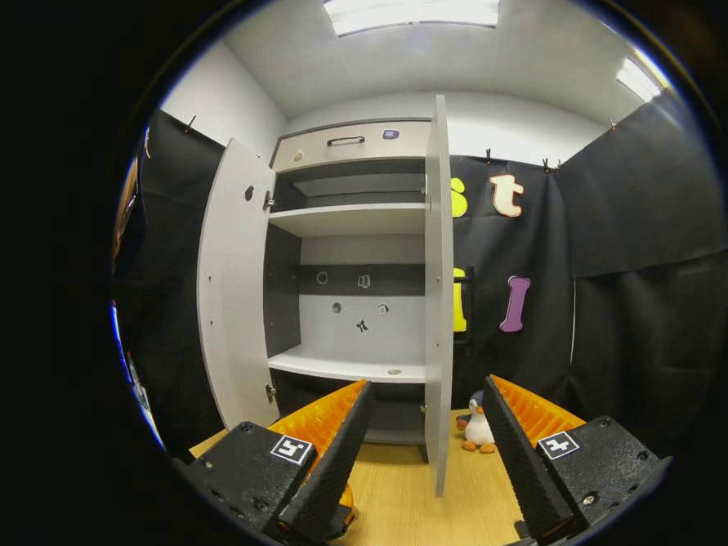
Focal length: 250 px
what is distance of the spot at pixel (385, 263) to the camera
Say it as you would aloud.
eight hundred twenty-two millimetres

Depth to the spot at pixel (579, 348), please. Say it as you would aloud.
seven hundred forty-nine millimetres

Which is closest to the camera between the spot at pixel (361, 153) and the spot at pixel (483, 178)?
the spot at pixel (361, 153)

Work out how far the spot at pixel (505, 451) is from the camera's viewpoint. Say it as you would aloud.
sixty-eight millimetres

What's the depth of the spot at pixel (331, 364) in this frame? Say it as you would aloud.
six hundred thirty-eight millimetres

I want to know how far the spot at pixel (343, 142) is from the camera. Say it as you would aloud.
six hundred twenty millimetres

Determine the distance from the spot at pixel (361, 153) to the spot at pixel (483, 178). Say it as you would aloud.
six hundred seventy-eight millimetres

